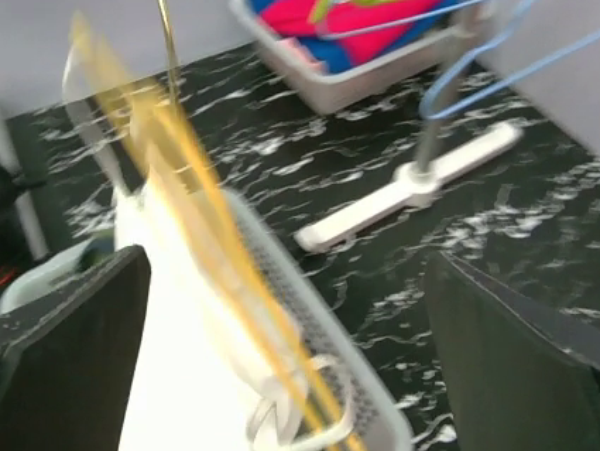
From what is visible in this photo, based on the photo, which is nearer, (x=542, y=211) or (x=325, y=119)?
(x=542, y=211)

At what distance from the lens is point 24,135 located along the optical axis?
803 mm

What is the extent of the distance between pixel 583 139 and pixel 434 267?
79.6cm

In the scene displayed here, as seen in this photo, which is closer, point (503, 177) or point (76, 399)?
point (76, 399)

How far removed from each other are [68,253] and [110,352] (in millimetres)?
485

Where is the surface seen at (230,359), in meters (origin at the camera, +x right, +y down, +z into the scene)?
(-0.043, 0.083, 0.349)

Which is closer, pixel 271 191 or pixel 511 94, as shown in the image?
pixel 271 191

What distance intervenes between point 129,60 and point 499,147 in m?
0.611

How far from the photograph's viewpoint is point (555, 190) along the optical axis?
2.519 ft

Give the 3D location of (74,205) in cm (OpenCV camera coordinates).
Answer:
(-30.1, -2.6, 72.7)

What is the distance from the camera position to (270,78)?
895 millimetres

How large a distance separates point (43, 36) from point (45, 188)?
0.250 m

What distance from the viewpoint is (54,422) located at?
0.302 ft

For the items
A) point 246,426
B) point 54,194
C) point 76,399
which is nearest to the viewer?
point 76,399

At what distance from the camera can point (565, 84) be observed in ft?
2.638

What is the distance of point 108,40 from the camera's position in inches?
34.19

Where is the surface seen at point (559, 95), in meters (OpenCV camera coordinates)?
(0.390, -0.195, 0.823)

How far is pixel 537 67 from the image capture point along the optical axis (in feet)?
2.660

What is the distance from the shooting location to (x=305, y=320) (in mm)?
545

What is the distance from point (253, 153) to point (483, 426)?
707 millimetres

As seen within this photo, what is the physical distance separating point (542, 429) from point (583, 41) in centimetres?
78.9

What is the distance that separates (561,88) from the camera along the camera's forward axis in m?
0.815

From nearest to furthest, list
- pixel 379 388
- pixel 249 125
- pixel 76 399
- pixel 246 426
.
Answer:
1. pixel 76 399
2. pixel 246 426
3. pixel 379 388
4. pixel 249 125
